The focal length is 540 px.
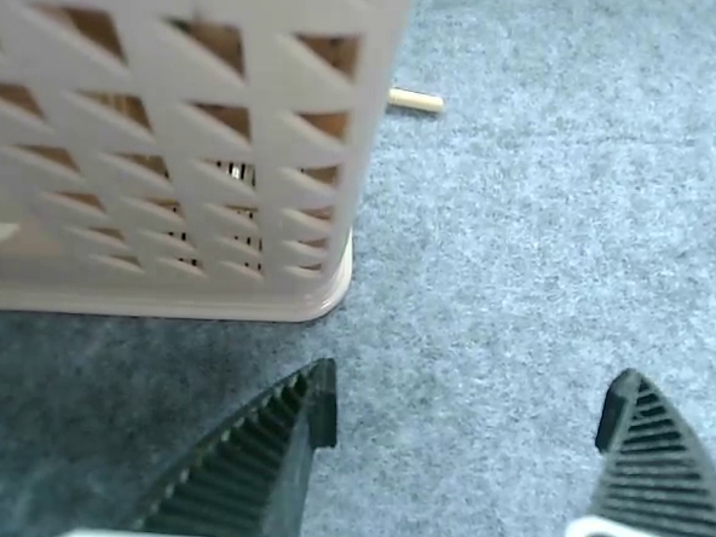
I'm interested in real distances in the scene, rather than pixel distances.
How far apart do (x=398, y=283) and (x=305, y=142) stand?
99mm

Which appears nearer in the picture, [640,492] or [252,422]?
[640,492]

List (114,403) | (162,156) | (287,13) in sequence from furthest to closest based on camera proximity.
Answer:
1. (114,403)
2. (162,156)
3. (287,13)

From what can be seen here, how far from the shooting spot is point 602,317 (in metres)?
0.192

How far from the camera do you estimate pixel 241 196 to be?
11.2 centimetres

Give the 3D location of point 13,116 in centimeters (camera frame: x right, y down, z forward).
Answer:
(-5.5, -2.4, 9.0)

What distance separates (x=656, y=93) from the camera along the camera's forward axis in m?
0.236

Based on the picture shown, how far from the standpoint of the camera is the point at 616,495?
0.081m

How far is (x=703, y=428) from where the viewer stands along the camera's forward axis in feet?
0.593

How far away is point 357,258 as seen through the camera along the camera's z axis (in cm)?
18.9

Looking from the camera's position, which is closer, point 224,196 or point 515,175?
point 224,196

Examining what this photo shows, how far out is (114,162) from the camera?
0.102 meters

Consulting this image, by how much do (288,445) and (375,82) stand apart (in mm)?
63

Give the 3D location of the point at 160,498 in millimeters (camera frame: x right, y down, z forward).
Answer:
(-29, 34, 82)

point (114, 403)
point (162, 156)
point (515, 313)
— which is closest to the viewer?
point (162, 156)

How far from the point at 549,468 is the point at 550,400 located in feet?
0.069

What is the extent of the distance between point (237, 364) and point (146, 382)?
2.6cm

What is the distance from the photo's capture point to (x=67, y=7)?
70 mm

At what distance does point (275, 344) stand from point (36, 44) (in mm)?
114

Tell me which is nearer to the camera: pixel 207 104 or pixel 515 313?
pixel 207 104

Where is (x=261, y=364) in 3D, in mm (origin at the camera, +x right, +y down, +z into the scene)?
(-30, 30, 171)

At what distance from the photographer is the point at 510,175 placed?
210 millimetres

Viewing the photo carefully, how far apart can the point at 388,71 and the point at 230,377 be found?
4.54 inches
